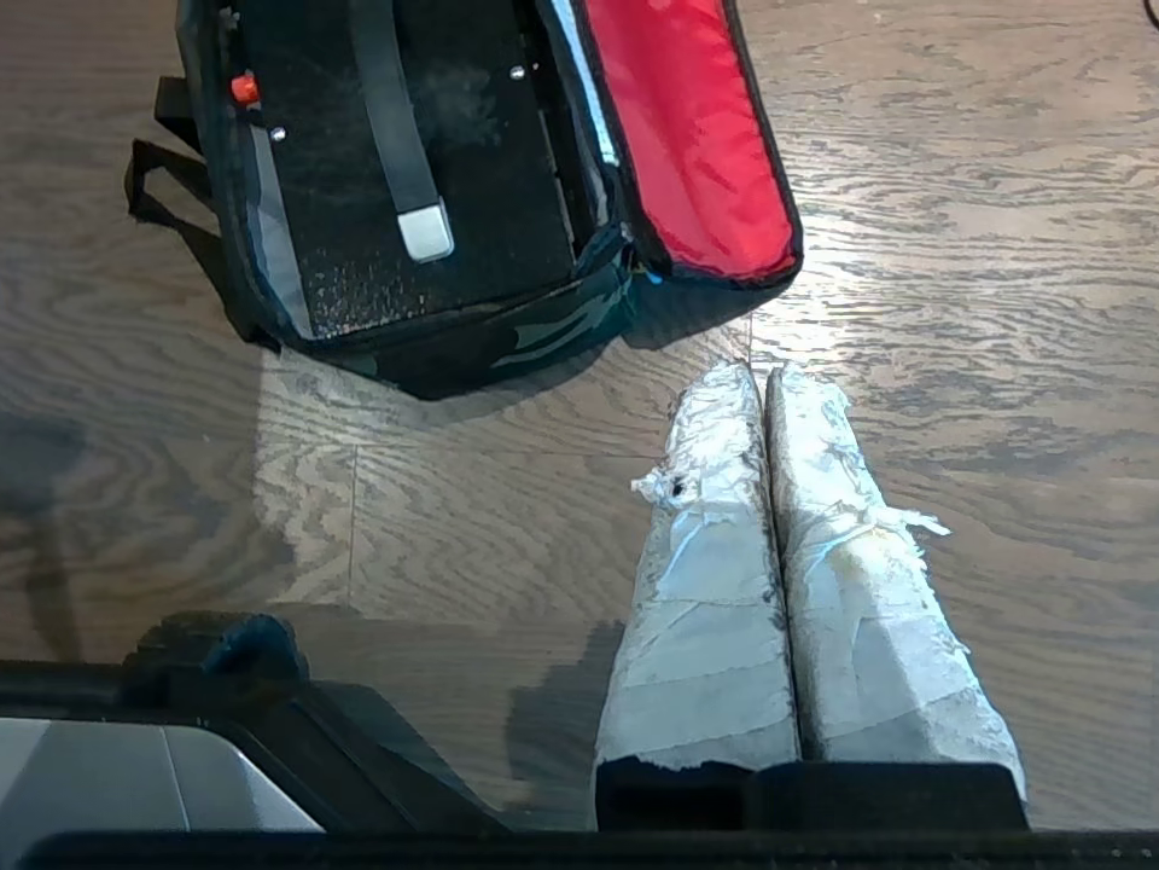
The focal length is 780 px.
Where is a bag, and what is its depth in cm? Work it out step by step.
Pixel: (495, 332)
Edges: (211, 199), (792, 199)
Span in pixels = 792 - 211 = 581 px
True span ≈ 37.6 cm
Distance = focal length × true span / span in pixels = 780 × 37.6 / 581 = 50.5 cm
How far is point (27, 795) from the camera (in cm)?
33.6
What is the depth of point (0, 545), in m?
0.578
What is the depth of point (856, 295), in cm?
58.0
